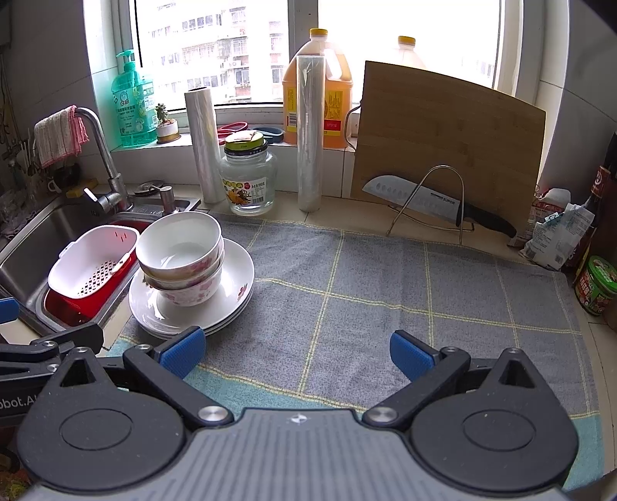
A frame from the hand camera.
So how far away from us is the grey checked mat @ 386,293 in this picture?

40.4 cm

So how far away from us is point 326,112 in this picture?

49.4 cm

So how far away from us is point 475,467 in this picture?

3.4 cm

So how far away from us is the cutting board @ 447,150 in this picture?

41.6 cm

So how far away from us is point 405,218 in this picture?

54.1 cm

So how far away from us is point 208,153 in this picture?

52.8 cm

